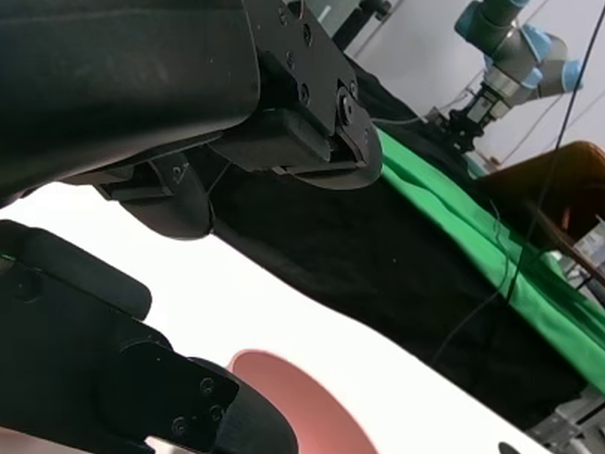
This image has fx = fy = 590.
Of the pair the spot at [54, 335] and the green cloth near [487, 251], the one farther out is the green cloth near [487, 251].
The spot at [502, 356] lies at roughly 40.7 inches from the camera.
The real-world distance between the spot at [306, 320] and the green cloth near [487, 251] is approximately 19.8 inches.
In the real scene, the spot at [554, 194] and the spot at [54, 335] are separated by 47.1 inches, point to point.
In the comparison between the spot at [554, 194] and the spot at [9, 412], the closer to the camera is the spot at [9, 412].
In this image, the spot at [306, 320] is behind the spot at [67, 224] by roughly 6.2 inches.
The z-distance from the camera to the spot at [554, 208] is 46.5 inches.
